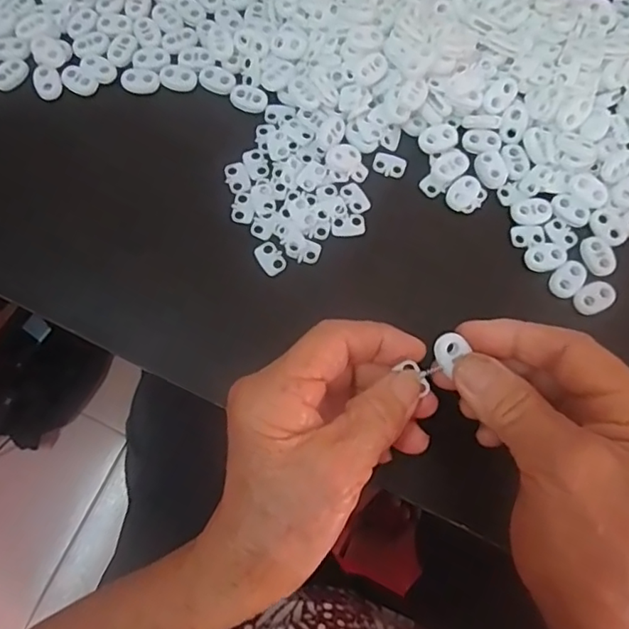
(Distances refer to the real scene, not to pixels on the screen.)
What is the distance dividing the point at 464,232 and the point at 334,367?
0.143 m

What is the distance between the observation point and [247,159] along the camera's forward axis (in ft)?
1.069

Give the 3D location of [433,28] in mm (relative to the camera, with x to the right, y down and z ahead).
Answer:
(68, -164, 324)

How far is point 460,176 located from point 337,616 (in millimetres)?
272

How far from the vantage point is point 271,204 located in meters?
0.318

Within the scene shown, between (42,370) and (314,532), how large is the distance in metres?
0.905

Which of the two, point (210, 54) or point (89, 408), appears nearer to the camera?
point (210, 54)

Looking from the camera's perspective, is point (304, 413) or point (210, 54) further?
point (210, 54)

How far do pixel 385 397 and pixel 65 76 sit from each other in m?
0.268

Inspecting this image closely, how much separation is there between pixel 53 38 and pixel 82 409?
812mm

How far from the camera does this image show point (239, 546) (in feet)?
0.716

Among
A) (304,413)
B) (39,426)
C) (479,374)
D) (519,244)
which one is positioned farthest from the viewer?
(39,426)

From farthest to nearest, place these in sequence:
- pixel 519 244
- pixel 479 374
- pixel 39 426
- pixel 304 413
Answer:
pixel 39 426
pixel 519 244
pixel 479 374
pixel 304 413

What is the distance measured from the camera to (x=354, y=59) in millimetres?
326

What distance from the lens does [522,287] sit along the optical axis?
32.3 centimetres

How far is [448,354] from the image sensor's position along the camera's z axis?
0.250 metres

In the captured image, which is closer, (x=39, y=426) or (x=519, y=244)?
(x=519, y=244)

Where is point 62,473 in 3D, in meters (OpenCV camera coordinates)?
(-0.463, 0.291, 1.041)

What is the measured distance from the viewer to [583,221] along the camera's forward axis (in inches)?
12.86

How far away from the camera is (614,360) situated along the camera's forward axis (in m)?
0.224

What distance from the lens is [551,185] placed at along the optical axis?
0.325 metres

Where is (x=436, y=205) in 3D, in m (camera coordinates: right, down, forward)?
(0.070, -0.063, 0.329)

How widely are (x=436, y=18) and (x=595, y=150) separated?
0.392 feet
